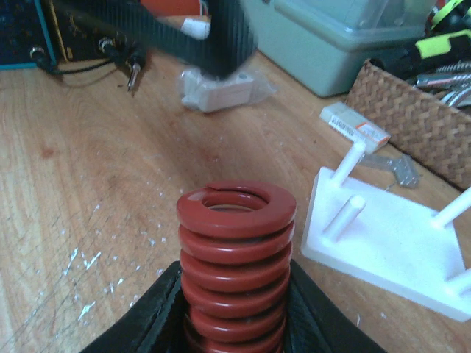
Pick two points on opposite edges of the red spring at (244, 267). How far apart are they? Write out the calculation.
Actual span ~ 2.6 cm
Endpoints: (182, 267), (289, 267)
Span in pixels = 289 - 182 = 107 px
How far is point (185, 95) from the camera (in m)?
0.394
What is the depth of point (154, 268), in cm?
23.4
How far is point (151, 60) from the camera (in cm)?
46.5
